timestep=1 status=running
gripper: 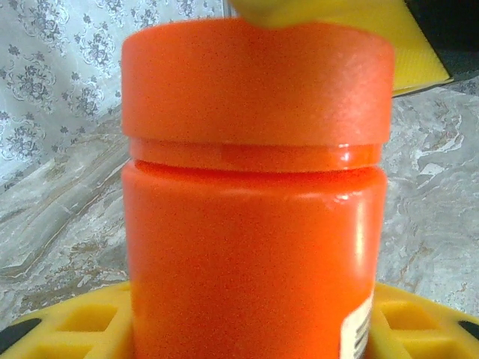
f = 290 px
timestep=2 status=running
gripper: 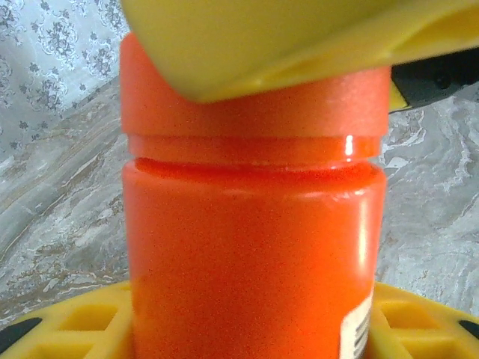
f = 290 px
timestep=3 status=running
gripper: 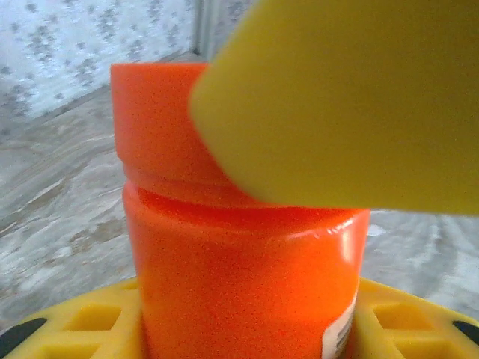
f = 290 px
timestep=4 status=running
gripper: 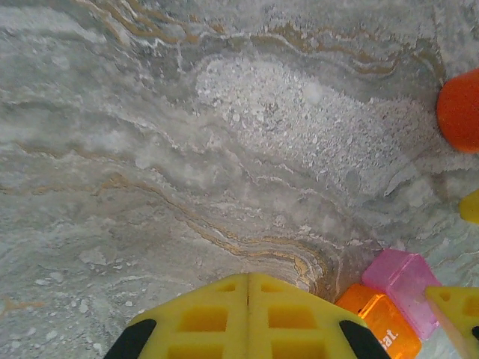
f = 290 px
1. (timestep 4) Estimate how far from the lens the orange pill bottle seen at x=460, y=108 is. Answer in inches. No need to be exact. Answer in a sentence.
The camera sees the orange pill bottle seen at x=460, y=108 at a depth of 7in.
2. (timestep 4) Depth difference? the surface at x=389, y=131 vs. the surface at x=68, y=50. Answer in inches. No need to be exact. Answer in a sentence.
The depth of the surface at x=389, y=131 exceeds that of the surface at x=68, y=50 by 2in.
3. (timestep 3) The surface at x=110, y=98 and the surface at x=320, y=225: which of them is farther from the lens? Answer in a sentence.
Of the surface at x=110, y=98 and the surface at x=320, y=225, the one sitting further away is the surface at x=110, y=98.
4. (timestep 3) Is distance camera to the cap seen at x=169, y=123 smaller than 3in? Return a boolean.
true
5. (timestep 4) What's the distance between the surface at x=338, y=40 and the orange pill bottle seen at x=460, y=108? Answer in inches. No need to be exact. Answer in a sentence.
As the crow flies, the surface at x=338, y=40 to the orange pill bottle seen at x=460, y=108 is 3in.
